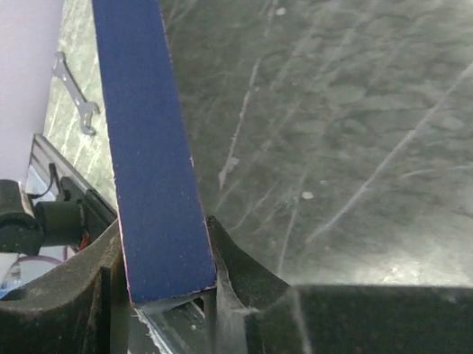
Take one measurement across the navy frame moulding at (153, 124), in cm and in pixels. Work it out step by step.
Actual size ~ 1.9 cm
Edges: (108, 131), (183, 120)
Apparent size = sqrt((183 - 108)**2 + (131 - 120)**2) = 76 px
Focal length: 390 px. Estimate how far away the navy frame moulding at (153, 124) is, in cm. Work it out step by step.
Distance = focal length * actual size / apparent size = 390 * 1.9 / 76 = 9.8 cm
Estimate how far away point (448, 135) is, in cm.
20.5
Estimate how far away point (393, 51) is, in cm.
22.4
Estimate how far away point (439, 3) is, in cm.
20.9
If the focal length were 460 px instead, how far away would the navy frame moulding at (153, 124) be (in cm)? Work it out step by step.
Distance = focal length * actual size / apparent size = 460 * 1.9 / 76 = 11.5 cm
